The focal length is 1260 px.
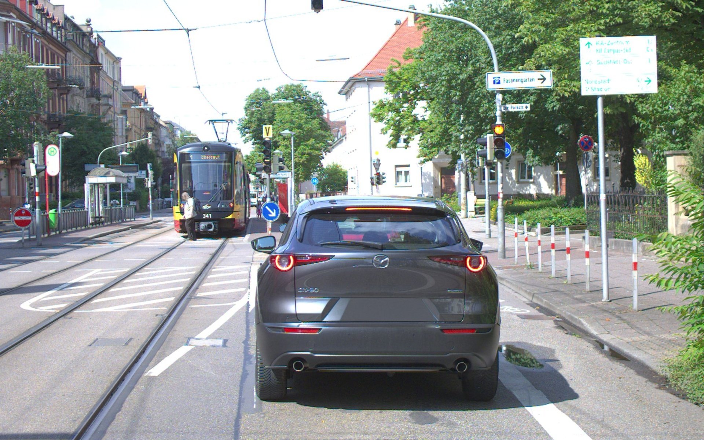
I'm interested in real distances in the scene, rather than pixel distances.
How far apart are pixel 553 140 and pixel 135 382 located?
136 feet

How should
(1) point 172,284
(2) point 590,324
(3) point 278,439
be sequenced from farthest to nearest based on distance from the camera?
(1) point 172,284
(2) point 590,324
(3) point 278,439

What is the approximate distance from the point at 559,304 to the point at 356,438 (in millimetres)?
9641

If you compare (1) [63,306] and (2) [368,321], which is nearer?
(2) [368,321]

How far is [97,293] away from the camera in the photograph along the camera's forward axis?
64.8 feet

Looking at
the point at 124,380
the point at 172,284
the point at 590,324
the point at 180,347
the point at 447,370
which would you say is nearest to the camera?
the point at 447,370

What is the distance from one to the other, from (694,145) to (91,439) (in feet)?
59.7

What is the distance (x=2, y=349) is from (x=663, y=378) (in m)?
6.50

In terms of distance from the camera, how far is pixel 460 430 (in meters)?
8.35

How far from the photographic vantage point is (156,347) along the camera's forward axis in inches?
503

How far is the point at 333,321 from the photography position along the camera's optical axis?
8700 mm

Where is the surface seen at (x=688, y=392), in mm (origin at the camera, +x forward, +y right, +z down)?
(9852, 2653, 1381)

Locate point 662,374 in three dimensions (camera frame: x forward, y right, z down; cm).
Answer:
(1097, 273, 138)

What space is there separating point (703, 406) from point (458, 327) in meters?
2.14

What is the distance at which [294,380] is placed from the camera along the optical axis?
918cm

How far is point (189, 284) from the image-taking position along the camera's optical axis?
21228 mm

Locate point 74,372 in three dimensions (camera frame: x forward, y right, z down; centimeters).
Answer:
(1080, -236, 134)

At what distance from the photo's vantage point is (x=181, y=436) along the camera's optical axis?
7.92 meters

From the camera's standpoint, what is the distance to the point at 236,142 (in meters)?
47.6

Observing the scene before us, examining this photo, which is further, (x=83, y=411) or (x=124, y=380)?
(x=124, y=380)

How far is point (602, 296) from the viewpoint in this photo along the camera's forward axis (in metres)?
17.8

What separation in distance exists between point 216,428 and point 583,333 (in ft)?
26.2

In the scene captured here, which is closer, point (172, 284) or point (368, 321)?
point (368, 321)
